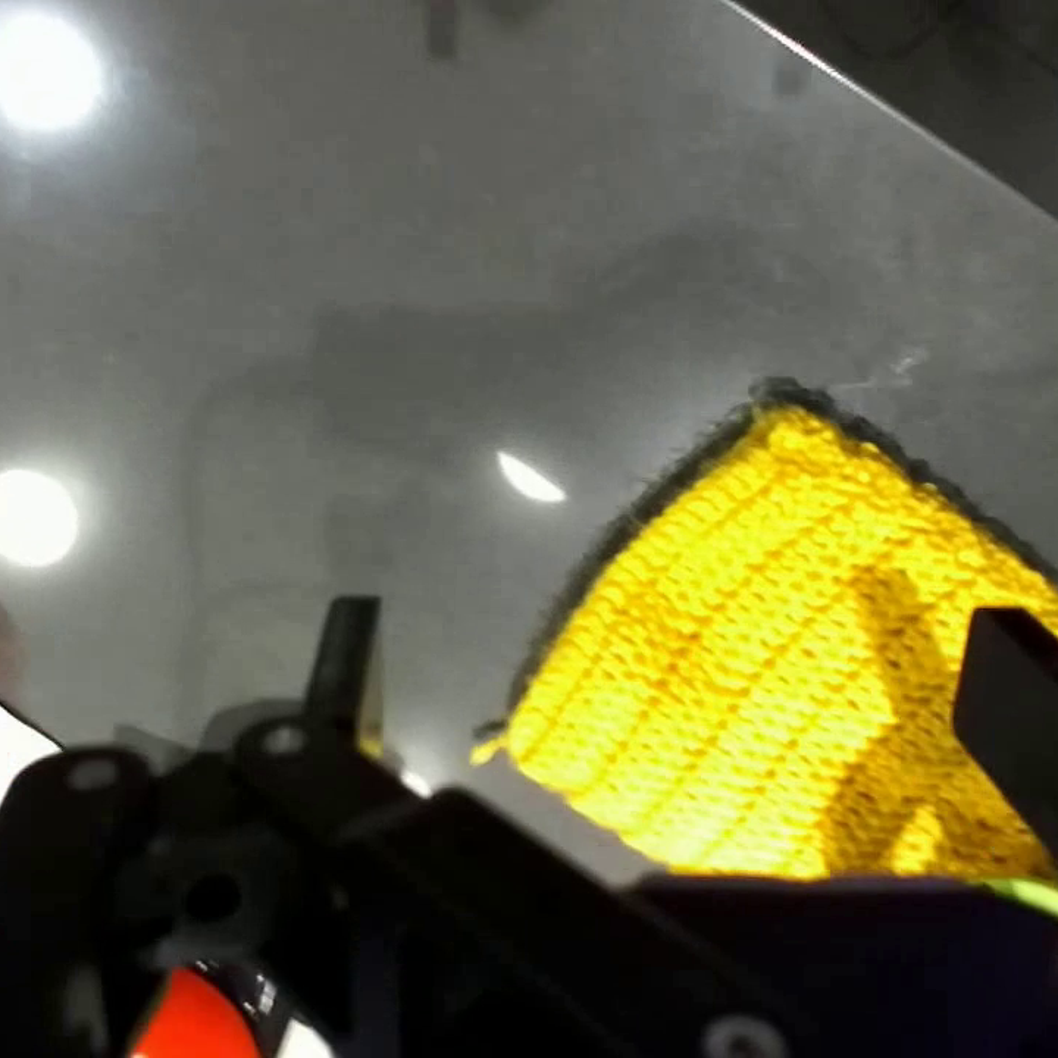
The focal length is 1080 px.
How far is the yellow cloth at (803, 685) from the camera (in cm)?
36.9
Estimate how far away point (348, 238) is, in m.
0.371
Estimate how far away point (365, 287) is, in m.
0.376
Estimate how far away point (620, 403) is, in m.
0.371
